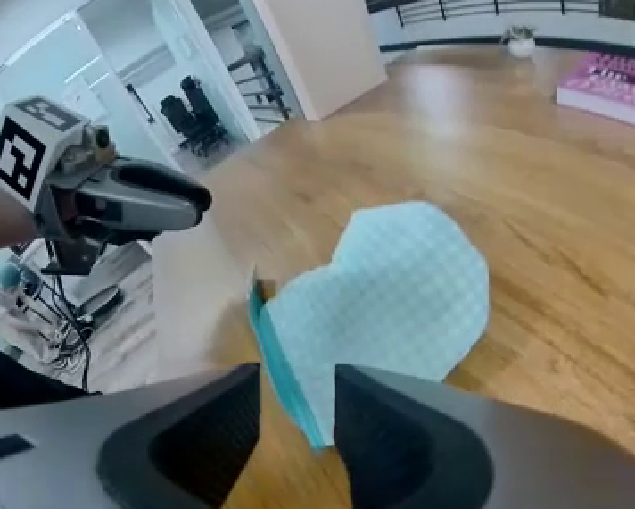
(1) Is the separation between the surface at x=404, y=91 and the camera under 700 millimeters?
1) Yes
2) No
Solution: 1)
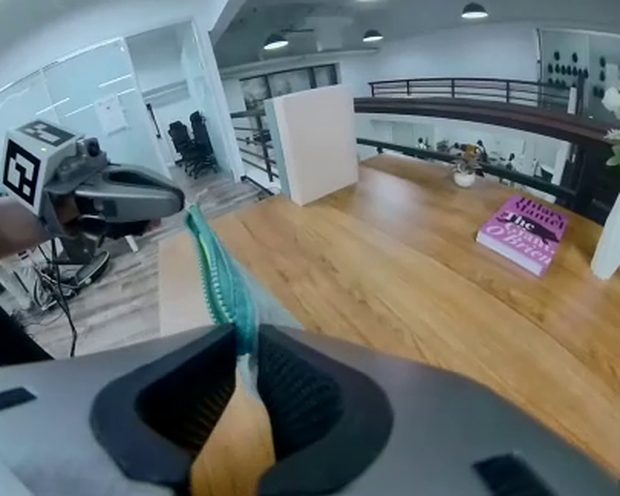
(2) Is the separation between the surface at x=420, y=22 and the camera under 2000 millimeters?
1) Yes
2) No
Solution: 2)
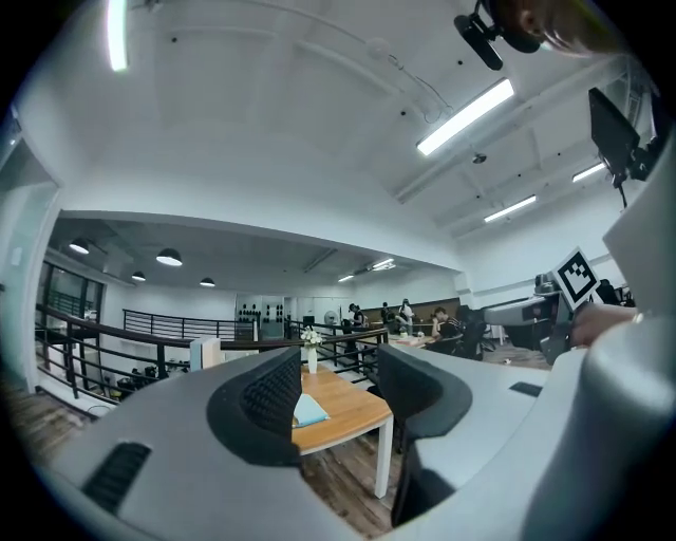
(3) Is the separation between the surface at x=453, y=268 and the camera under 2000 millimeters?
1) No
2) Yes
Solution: 1)
